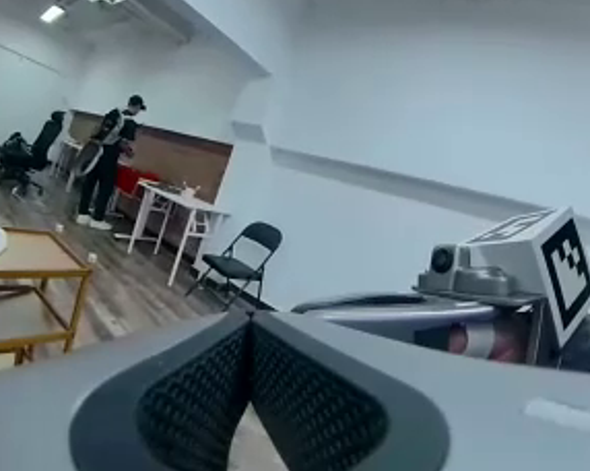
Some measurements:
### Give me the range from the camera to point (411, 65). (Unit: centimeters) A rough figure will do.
224 centimeters.

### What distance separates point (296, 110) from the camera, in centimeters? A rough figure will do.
271 centimeters.

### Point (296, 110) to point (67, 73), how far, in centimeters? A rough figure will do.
514 centimeters.

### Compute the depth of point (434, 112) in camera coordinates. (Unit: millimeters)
2179 millimeters.

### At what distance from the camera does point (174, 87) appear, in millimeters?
3679 millimeters.

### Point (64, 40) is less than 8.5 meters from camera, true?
Yes.

